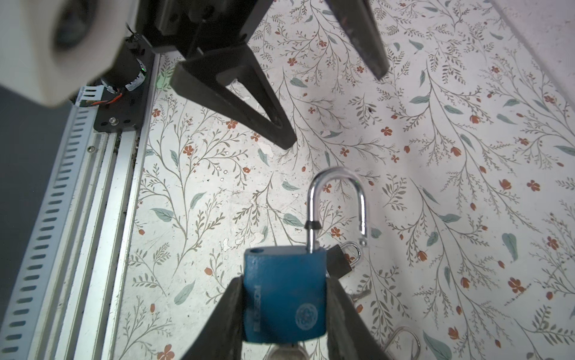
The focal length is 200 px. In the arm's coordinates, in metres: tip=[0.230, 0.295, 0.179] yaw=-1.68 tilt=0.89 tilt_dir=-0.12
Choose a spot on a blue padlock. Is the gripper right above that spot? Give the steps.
Blue padlock: at (284, 274)
Where the gripper would land: (283, 289)
Offset right in the image ≈ 0.000 m
Offset up in the image ≈ 0.006 m
Image right, in the arm's axes = (cos(yaw), sin(yaw)) = (cos(-1.68), sin(-1.68)) = (-0.109, -0.994)
Image up, in the arm's axes = (-sin(yaw), cos(yaw)) = (0.994, -0.109)
Move = offset right × image right + offset up × image up = 0.000 × (-0.109, -0.994) + 0.006 × (0.994, -0.109) = (0.006, -0.001) m
Target = tip + move = (0.230, 0.295) + (0.006, -0.001) = (0.236, 0.294) m
Length of the move = √(0.006² + (-0.001)²) = 0.006 m
Lined up (within 0.02 m)? 0.006 < 0.02, so yes
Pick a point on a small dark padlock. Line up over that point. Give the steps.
Small dark padlock: at (338, 264)
Where the gripper would land: (283, 289)
Offset right in the image ≈ 0.067 m
Offset up in the image ≈ 0.013 m
Image right, in the arm's axes = (cos(yaw), sin(yaw)) = (cos(-1.68), sin(-1.68)) = (-0.109, -0.994)
Image up, in the arm's axes = (-sin(yaw), cos(yaw)) = (0.994, -0.109)
Move = offset right × image right + offset up × image up = 0.067 × (-0.109, -0.994) + 0.013 × (0.994, -0.109) = (0.006, -0.068) m
Target = tip + move = (0.230, 0.295) + (0.006, -0.068) = (0.236, 0.227) m
Length of the move = √(0.006² + (-0.068)²) = 0.068 m
Lined up before moving (within 0.02 m)? 0.068 ≥ 0.02, so no
